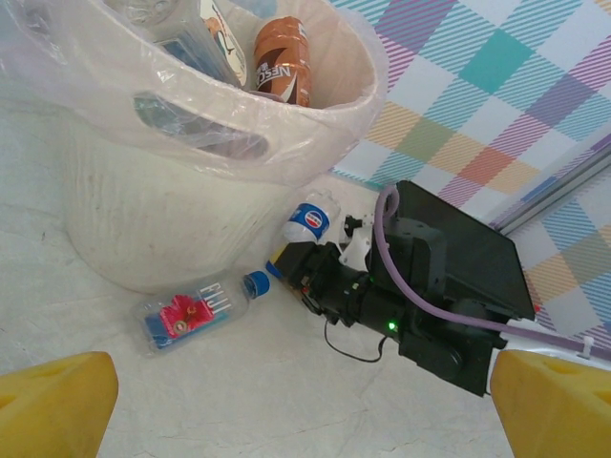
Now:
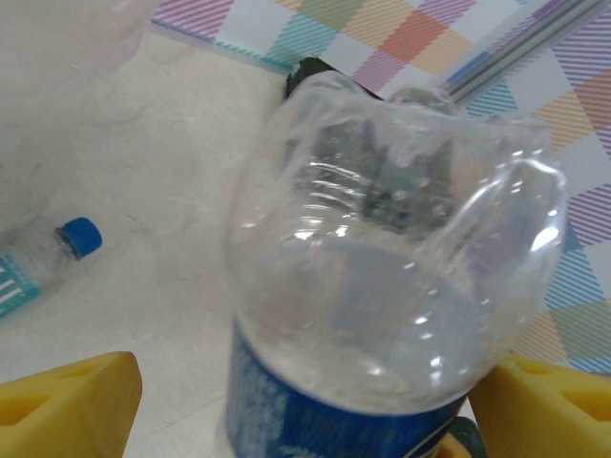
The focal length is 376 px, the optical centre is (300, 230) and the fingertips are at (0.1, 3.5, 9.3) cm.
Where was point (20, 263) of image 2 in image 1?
[230, 289]
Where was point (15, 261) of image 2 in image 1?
[229, 287]
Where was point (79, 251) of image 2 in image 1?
[257, 291]
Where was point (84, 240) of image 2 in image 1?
[260, 285]
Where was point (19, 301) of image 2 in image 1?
[220, 316]
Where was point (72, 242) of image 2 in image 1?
[254, 284]
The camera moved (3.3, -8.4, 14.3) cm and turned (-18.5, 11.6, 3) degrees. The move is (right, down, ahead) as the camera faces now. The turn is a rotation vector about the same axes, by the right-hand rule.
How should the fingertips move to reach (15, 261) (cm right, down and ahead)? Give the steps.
In image 1: (229, 287)
Lens distortion: small
Corrected for the turn = (229, 287) rotated by (18.5, -11.6, -3) degrees = (145, 170)
Shift in x = 145 - 15 = 130 px
Pixels from centre = 145 - 300 = -155 px
Depth = (focal length * move right - pixels from centre * move ahead) / shift = (376 * 3.3 - (-155) * 14.3) / 130 = (1240.8 - (-2216.5)) / 130 = 3457.3 / 130 = 26.6 cm
Right of the camera ≈ -20.4 cm
Down from the camera ≈ 2.3 cm
Offset = (right, down, depth) - fingertips = (-20.4, 2.3, 26.6) - (0.1, 3.5, 9.3) = (-20.5, -1.2, 17.3) cm
Between the fingers? no
